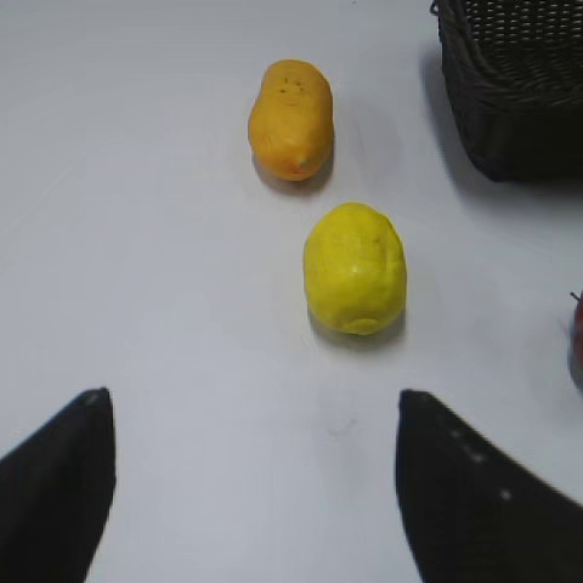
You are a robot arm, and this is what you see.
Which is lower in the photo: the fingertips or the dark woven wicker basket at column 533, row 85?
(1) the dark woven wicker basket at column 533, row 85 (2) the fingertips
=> (2)
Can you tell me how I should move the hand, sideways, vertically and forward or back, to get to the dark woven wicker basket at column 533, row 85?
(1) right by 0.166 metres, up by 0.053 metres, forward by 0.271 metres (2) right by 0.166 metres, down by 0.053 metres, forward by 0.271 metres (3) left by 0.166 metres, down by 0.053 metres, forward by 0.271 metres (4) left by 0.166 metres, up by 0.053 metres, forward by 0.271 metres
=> (1)
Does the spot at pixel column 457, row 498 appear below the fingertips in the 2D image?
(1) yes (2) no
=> (1)
